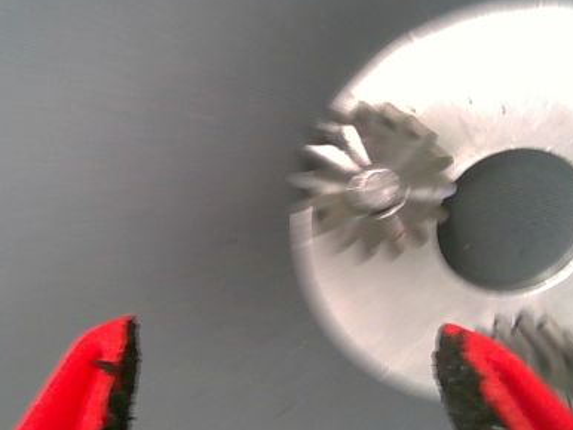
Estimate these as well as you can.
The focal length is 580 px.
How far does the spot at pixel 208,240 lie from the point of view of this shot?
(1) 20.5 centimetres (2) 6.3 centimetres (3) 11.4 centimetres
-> 1
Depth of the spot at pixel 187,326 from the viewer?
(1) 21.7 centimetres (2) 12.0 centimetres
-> 1
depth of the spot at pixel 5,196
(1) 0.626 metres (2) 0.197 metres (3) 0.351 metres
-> 2
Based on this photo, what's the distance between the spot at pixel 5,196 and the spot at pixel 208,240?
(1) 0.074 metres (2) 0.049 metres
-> 1
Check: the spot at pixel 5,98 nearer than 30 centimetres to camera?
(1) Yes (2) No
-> 1
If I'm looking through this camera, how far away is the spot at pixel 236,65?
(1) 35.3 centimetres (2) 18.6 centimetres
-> 2
